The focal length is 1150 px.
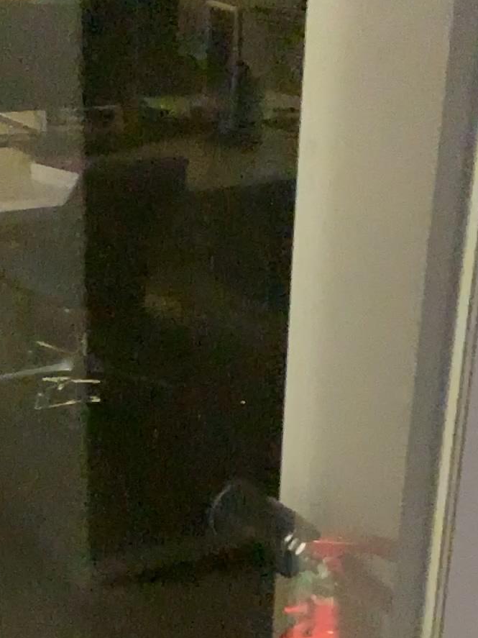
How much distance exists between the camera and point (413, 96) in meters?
1.01

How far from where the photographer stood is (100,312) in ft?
11.7

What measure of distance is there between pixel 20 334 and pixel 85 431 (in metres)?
0.54

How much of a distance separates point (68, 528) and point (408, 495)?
7.46 ft

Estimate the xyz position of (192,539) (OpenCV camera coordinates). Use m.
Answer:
(-0.12, 0.58, 3.00)

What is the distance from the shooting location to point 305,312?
116 cm

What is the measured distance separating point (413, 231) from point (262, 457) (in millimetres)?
2543

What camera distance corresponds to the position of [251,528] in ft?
10.0

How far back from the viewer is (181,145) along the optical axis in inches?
174

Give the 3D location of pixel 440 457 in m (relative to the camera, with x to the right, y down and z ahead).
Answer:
(0.15, 0.10, 0.84)

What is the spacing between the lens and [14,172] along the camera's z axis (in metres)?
3.99

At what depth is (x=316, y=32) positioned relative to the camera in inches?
43.3

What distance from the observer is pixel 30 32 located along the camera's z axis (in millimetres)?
3915

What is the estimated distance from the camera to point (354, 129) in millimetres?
1061

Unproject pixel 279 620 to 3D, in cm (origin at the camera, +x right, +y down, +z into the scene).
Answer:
(4, 29, 110)
